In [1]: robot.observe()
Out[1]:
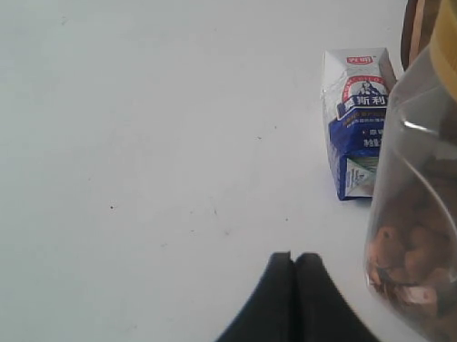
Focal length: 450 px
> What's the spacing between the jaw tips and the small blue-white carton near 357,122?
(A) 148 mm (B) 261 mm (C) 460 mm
A
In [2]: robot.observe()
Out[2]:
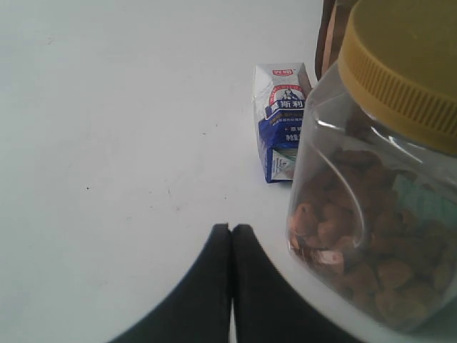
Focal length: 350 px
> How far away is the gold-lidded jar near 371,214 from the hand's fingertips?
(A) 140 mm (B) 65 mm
B
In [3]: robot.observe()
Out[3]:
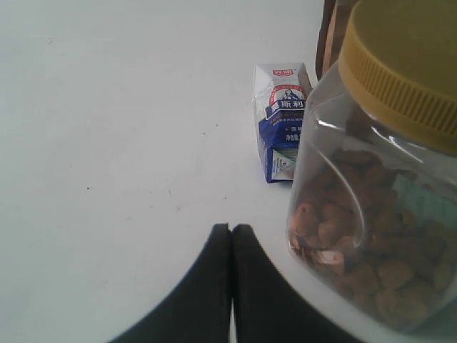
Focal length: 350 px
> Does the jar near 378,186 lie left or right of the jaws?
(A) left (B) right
B
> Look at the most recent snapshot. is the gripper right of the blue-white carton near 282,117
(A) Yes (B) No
B
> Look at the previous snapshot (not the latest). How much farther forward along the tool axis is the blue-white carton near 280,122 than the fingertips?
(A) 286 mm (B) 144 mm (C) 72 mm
B
